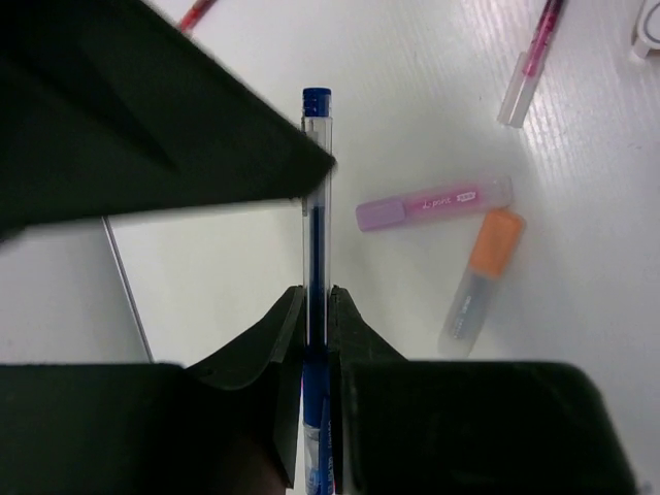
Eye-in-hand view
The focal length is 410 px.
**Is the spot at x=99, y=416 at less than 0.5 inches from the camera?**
no

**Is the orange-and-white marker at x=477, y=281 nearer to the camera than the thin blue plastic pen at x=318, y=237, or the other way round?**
The thin blue plastic pen is closer to the camera.

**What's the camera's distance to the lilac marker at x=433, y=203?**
Depth: 11.4 inches.

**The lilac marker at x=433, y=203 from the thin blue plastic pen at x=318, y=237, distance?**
~7.3 inches

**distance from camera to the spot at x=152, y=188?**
The spot at x=152, y=188 sits about 3.3 inches away.

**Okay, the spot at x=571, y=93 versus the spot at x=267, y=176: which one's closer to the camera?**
The spot at x=267, y=176, I think.

